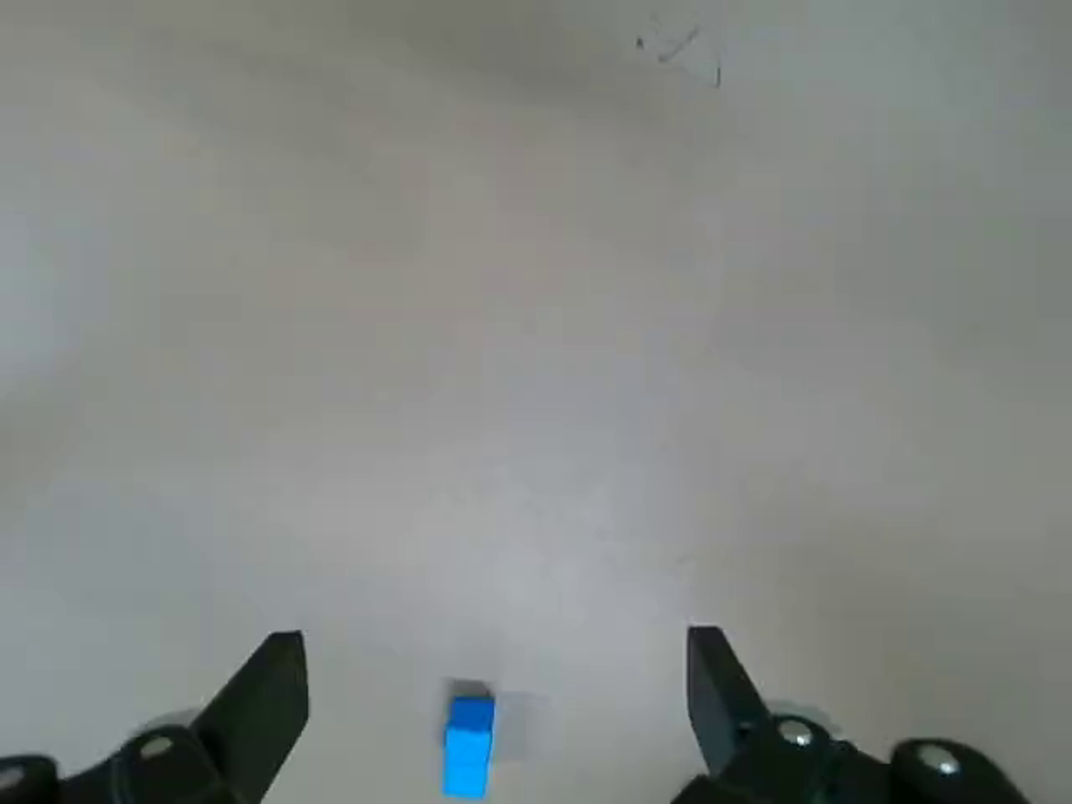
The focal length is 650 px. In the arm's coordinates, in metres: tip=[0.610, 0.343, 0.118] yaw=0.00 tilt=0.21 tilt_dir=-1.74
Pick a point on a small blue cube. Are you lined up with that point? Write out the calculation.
Small blue cube: at (466, 757)
Where the gripper would land: (527, 450)
Error right in the image: about -0.028 m
Error up in the image: about -0.140 m
Image right, in the arm's axes = (cos(yaw), sin(yaw)) = (cos(0.00), sin(0.00)) = (1.000, 0.000)
Image up, in the arm's axes = (-sin(yaw), cos(yaw)) = (0.000, 1.000)
Move = error right * image right + error up * image up = -0.028 * (1.000, 0.000) + (-0.140) * (0.000, 1.000) = (-0.028, -0.140) m
Target = tip + move = (0.610, 0.343) + (-0.028, -0.140) = (0.582, 0.203) m
Distance to move = sqrt((-0.028)^2 + (-0.140)^2) = 0.143 m
Lined up (within 0.02 m)? 0.143 >= 0.02, so no
